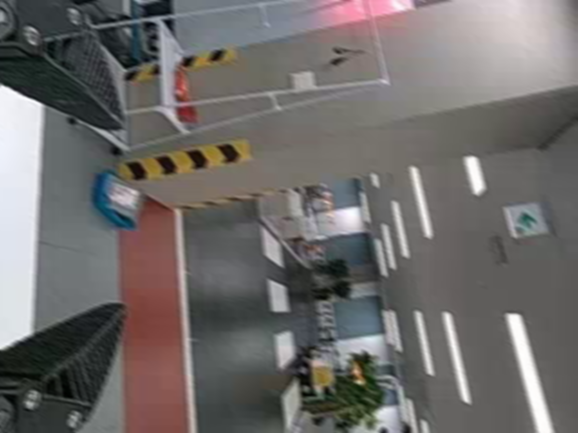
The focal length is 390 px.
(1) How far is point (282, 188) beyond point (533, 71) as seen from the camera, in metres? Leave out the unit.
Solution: 0.83
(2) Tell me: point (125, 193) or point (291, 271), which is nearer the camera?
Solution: point (125, 193)
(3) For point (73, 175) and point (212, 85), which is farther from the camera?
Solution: point (212, 85)
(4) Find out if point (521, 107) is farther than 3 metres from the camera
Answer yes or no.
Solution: No
